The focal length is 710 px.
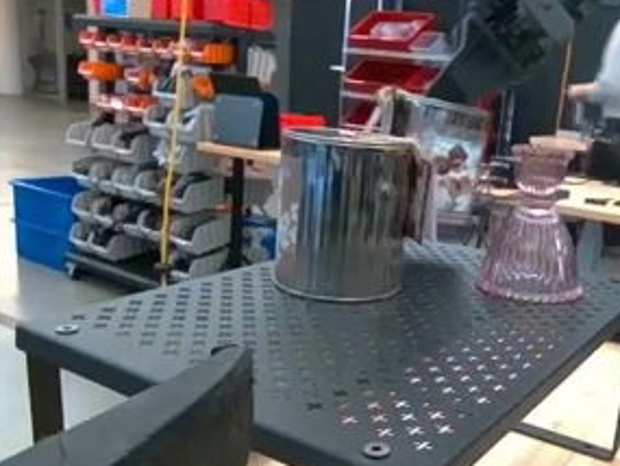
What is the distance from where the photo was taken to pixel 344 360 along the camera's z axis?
1.067ft

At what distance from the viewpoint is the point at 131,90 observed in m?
3.455

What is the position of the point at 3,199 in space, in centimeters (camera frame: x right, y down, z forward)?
(-190.6, -20.5, 492.8)

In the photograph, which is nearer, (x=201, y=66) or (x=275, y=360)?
(x=275, y=360)

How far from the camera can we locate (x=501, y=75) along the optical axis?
498 millimetres

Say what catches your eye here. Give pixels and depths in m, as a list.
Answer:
- tin (340, 210): 0.391 m
- pink cup (534, 221): 0.426 m
- stand (373, 353): 0.331 m

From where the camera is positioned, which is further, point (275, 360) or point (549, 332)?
point (549, 332)

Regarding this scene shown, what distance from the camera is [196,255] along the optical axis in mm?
3143

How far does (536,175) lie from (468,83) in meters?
0.112

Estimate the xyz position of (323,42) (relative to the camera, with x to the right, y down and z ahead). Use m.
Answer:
(0.116, -1.297, 4.936)

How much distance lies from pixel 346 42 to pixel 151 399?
192.12 inches

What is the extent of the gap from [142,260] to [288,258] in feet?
10.116

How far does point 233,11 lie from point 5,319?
152.7 centimetres

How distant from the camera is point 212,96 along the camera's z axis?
9.722 feet

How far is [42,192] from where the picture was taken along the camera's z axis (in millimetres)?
3769

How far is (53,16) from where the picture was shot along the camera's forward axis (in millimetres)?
6316

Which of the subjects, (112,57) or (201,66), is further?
(112,57)

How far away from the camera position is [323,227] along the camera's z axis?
39.6cm
